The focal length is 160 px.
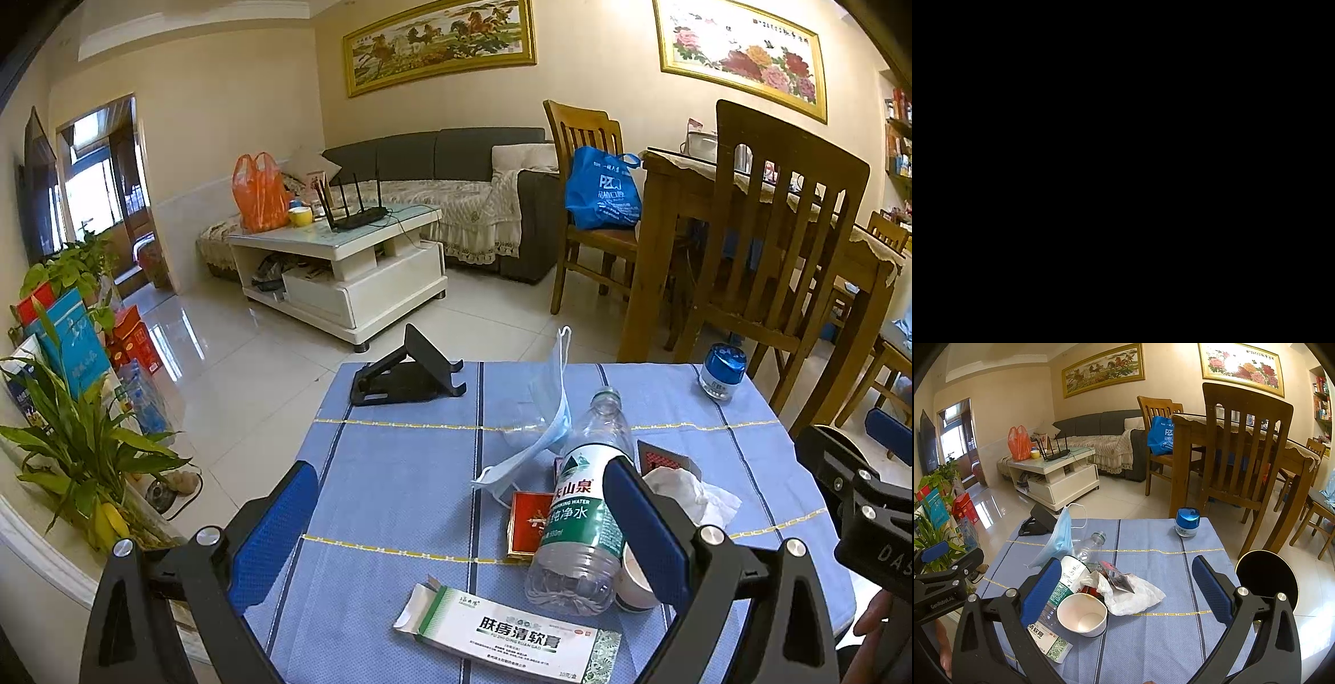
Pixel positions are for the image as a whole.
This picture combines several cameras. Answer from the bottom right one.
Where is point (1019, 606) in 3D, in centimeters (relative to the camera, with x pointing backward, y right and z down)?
(-5.7, -5.3, 4.7)

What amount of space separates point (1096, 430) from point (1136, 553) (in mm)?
2530

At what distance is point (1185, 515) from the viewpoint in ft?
1.25

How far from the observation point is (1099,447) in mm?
1769

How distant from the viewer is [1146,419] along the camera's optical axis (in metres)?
1.14

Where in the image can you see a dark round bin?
(1266, 579)

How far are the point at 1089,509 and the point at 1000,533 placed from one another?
90.8cm

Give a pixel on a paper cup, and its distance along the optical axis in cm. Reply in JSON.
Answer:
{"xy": [1082, 615], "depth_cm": 22.2}

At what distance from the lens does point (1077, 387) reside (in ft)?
7.66

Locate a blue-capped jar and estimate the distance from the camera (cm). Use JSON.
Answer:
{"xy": [1187, 523], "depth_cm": 37.7}

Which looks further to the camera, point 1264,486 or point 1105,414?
point 1105,414

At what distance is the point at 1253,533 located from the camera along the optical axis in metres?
0.69

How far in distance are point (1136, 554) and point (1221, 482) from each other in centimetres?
59.4

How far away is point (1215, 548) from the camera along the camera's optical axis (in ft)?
1.16

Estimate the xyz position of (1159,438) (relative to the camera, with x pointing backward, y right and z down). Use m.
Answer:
(-1.183, 0.267, -0.593)

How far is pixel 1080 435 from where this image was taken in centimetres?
259.2

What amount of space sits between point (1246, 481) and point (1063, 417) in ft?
11.62

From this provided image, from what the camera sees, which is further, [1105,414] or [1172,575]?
[1105,414]

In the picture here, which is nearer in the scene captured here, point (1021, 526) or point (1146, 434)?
point (1021, 526)

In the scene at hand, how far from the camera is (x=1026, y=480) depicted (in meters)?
1.58

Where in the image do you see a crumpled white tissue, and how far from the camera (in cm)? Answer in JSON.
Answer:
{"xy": [1132, 592], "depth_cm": 24.9}
